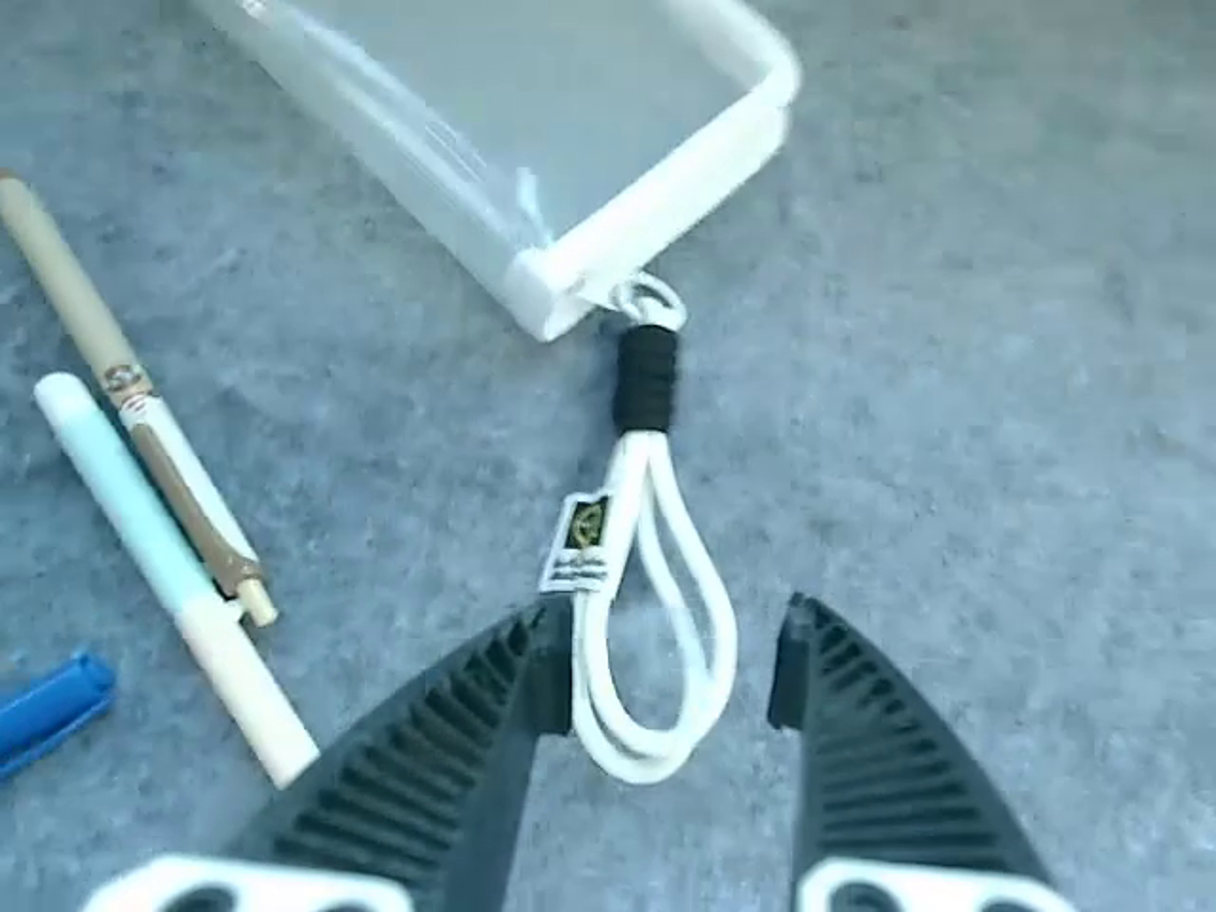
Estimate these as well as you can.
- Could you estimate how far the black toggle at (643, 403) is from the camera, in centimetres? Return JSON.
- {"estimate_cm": 22.4}
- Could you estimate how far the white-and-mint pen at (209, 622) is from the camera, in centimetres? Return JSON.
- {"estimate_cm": 20.6}
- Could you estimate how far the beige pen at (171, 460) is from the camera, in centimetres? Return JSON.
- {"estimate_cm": 21.0}
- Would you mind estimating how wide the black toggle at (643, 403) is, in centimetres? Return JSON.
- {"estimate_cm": 1.6}
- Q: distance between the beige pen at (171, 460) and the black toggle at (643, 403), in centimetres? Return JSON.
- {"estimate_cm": 11.7}
